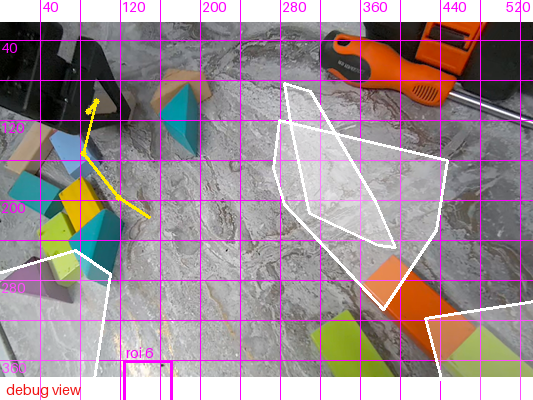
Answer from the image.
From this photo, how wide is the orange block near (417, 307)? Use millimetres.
31 millimetres
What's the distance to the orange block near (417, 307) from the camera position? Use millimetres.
196 millimetres
